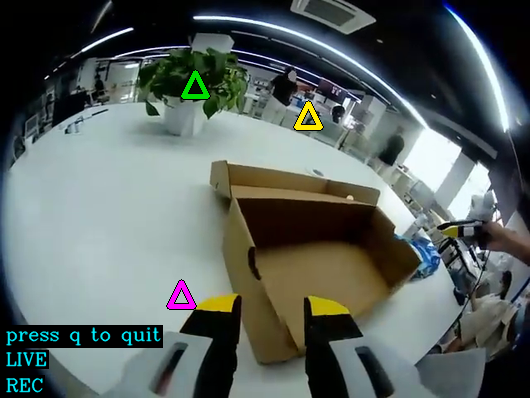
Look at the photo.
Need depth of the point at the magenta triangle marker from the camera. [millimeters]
160 millimeters.
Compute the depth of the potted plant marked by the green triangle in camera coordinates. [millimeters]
312 millimeters.
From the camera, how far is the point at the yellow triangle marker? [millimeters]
2747 millimeters.
